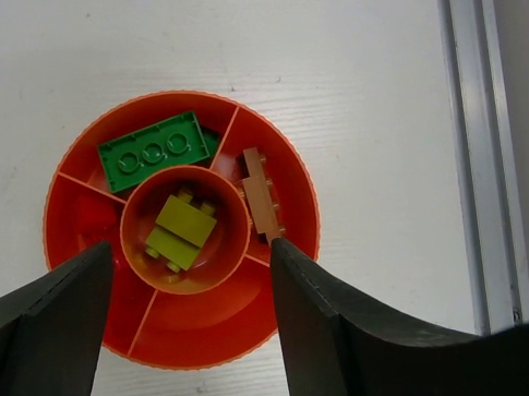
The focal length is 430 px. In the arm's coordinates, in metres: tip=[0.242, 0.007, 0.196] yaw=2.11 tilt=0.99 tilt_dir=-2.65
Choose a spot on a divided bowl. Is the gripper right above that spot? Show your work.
Divided bowl: pixel (193, 326)
Where the gripper would land: (184, 246)
Error right in the picture ≈ 0.006 m
Error up in the picture ≈ -0.052 m
Picture right, in the arm's axes = (cos(yaw), sin(yaw)) = (cos(2.11), sin(2.11)) = (-0.513, 0.858)
Picture up, in the arm's axes = (-sin(yaw), cos(yaw)) = (-0.858, -0.513)
Move = error right × picture right + error up × picture up = 0.006 × (-0.513, 0.858) + (-0.052) × (-0.858, -0.513) = (0.042, 0.032) m
Target = tip + move = (0.242, 0.007) + (0.042, 0.032) = (0.284, 0.039) m
Length of the move = √(0.042² + 0.032²) = 0.053 m
Lined up (within 0.02 m)? 0.053 ≥ 0.02, so no
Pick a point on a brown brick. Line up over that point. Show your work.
Brown brick: pixel (264, 195)
Where the gripper would land: (184, 246)
Error right in the picture ≈ 0.045 m
Error up in the picture ≈ 0.029 m
Picture right, in the arm's axes = (cos(yaw), sin(yaw)) = (cos(2.11), sin(2.11)) = (-0.513, 0.858)
Picture up, in the arm's axes = (-sin(yaw), cos(yaw)) = (-0.858, -0.513)
Move = error right × picture right + error up × picture up = 0.045 × (-0.513, 0.858) + 0.029 × (-0.858, -0.513) = (-0.048, 0.024) m
Target = tip + move = (0.242, 0.007) + (-0.048, 0.024) = (0.194, 0.031) m
Length of the move = √((-0.048)² + 0.024²) = 0.054 m
Lined up before the move (within 0.02 m)? 0.054 ≥ 0.02, so no
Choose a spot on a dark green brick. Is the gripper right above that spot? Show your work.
Dark green brick: pixel (155, 152)
Where the gripper would land: (184, 246)
Error right in the picture ≈ -0.018 m
Error up in the picture ≈ 0.058 m
Picture right, in the arm's axes = (cos(yaw), sin(yaw)) = (cos(2.11), sin(2.11)) = (-0.513, 0.858)
Picture up, in the arm's axes = (-sin(yaw), cos(yaw)) = (-0.858, -0.513)
Move = error right × picture right + error up × picture up = -0.018 × (-0.513, 0.858) + 0.058 × (-0.858, -0.513) = (-0.041, -0.045) m
Target = tip + move = (0.242, 0.007) + (-0.041, -0.045) = (0.201, -0.038) m
Length of the move = √((-0.041)² + (-0.045)²) = 0.061 m
Lined up (within 0.02 m)? 0.061 ≥ 0.02, so no
